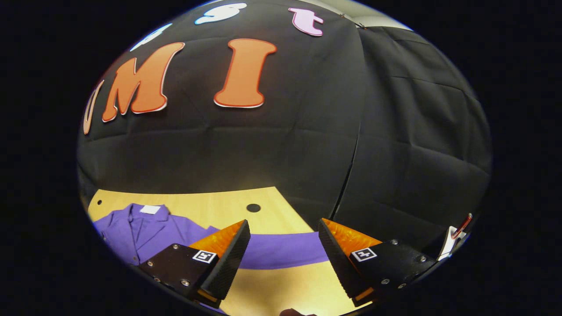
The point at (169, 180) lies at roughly 42.6 cm from the camera.
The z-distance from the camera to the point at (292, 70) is 41.1 cm.
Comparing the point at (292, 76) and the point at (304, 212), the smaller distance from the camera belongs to the point at (292, 76).
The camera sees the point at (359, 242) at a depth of 8.2 cm.
